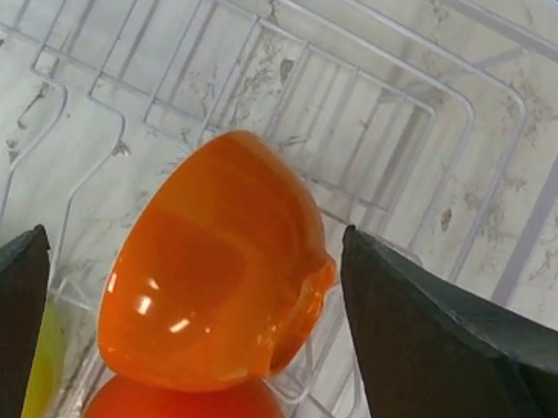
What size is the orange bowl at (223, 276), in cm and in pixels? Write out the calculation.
True span ≈ 9.6 cm
Opposite edges: (158, 385), (288, 168)
Span in the image = √((288 - 158)² + (385 - 168)²) = 253 px
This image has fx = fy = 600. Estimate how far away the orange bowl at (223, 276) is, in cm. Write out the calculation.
Depth = focal length × true span / span in the image = 600 × 9.6 / 253 = 22.8 cm
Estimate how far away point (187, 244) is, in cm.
21.1
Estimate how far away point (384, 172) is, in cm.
34.3
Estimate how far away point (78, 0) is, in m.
0.319
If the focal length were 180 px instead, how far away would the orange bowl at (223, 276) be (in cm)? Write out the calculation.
Depth = focal length × true span / span in the image = 180 × 9.6 / 253 = 6.8 cm
